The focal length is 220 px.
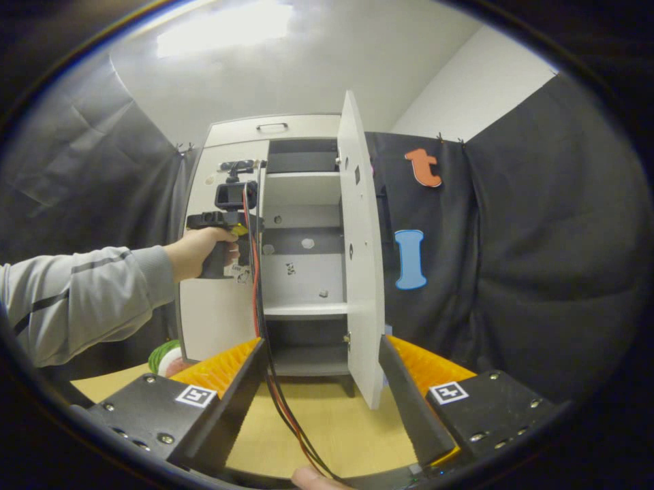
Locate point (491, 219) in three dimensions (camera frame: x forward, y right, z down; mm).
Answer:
(742, 713, -130)

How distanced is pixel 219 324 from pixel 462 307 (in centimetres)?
93.0

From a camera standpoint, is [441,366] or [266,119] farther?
[266,119]

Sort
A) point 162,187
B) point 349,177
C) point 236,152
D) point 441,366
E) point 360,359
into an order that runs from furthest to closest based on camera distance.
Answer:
point 162,187 > point 236,152 > point 349,177 > point 360,359 > point 441,366

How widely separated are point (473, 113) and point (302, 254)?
133.8 cm

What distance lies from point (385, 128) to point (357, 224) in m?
2.298

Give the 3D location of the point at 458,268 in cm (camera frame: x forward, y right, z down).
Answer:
(80.3, 55.9, 11.0)

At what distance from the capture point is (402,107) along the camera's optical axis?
170.2 centimetres

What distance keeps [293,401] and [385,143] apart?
1315 mm

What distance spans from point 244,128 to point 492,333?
132.5cm

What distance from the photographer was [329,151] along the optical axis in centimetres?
67.5

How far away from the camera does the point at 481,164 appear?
2.559 feet

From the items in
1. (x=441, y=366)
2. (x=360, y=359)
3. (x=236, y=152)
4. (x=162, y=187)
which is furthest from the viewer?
(x=162, y=187)

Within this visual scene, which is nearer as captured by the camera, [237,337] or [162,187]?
[237,337]

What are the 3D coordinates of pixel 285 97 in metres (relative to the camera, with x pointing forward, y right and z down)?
(1.543, -0.371, -1.543)

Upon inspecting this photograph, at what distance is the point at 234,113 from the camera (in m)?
1.638

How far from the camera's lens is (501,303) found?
0.654 meters

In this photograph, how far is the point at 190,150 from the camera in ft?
2.793

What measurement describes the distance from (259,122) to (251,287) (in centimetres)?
59.7

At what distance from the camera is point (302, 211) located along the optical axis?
2.630ft

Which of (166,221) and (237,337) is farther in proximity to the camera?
(166,221)

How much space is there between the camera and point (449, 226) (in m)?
0.840

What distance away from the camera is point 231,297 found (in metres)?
0.483
